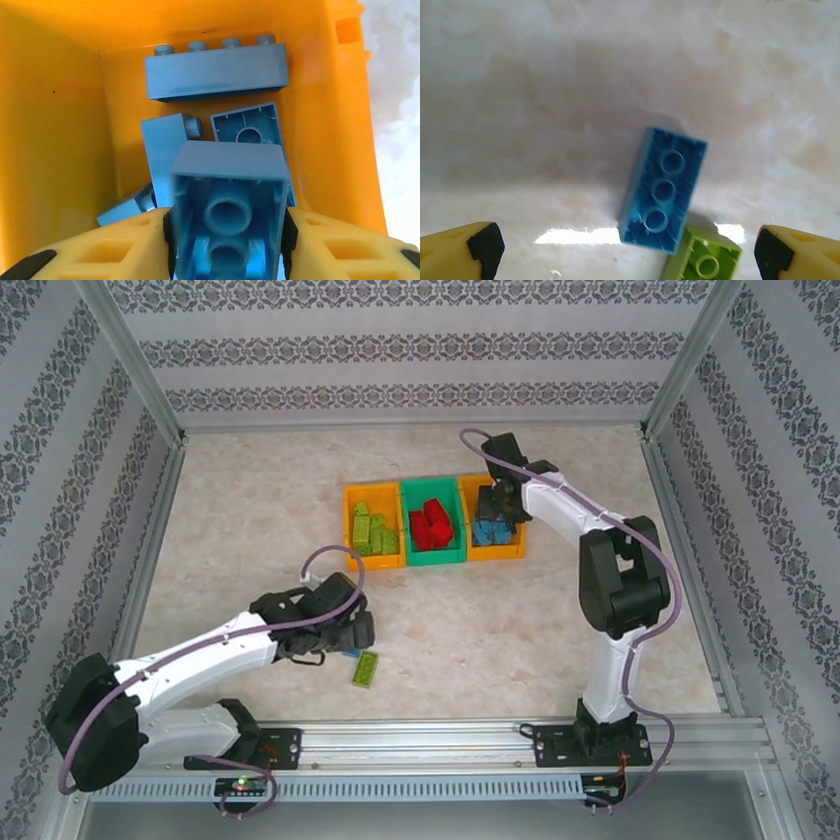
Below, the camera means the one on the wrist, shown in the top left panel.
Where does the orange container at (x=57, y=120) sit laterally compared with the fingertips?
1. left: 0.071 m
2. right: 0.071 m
1
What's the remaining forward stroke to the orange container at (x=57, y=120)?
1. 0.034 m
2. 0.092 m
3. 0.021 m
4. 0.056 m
1
